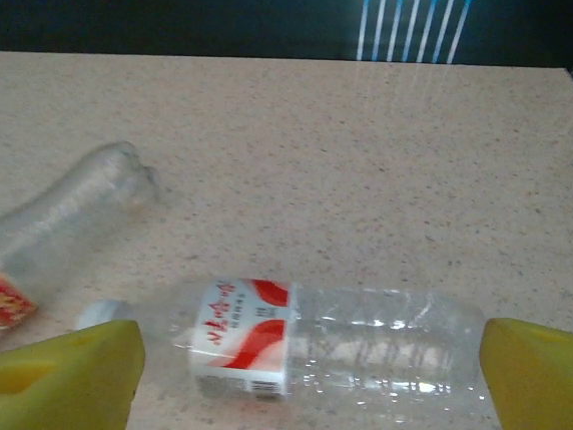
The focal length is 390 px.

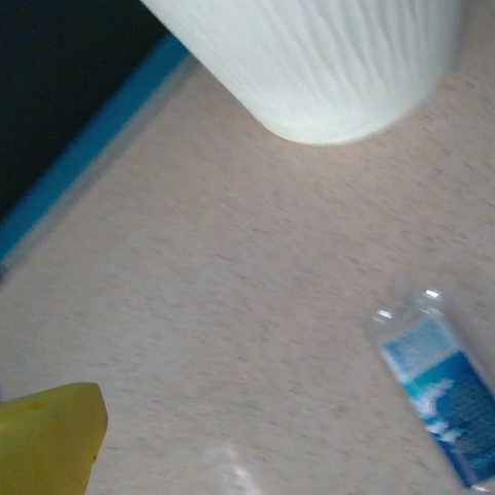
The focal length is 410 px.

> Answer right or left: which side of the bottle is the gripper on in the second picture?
Left
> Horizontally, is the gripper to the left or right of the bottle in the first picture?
Right
